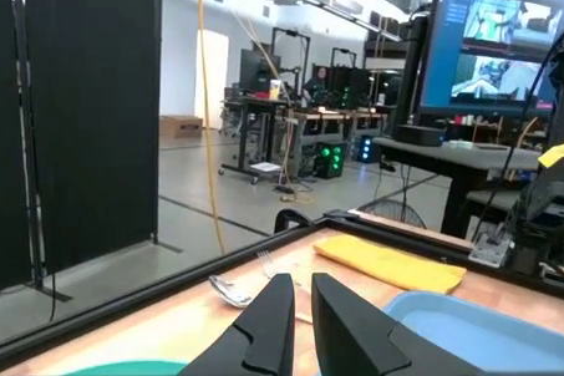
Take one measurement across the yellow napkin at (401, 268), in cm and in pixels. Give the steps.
True size ≈ 23.6 cm
Opposite edges: (316, 244), (456, 284)
Apparent size = √((456 - 316)² + (284 - 244)²) = 146 px
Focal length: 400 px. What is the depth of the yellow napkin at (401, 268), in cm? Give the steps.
Depth = focal length · true size / apparent size = 400 · 23.6 / 146 = 64.7 cm
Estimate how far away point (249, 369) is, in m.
0.06
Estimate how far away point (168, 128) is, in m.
5.54
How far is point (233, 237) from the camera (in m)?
3.12
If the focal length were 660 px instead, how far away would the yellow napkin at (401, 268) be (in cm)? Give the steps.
Depth = focal length · true size / apparent size = 660 · 23.6 / 146 = 106.7 cm
